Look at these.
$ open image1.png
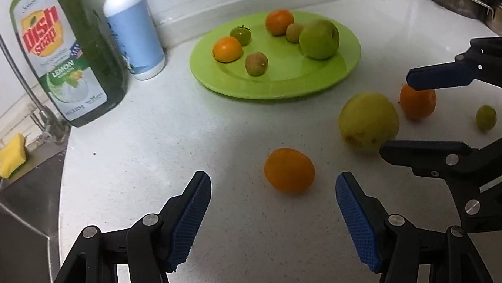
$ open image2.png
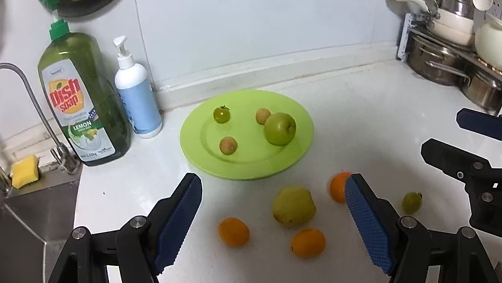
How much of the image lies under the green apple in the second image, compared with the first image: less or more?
Less
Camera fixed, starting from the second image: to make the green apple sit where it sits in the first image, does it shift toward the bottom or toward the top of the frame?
Toward the top
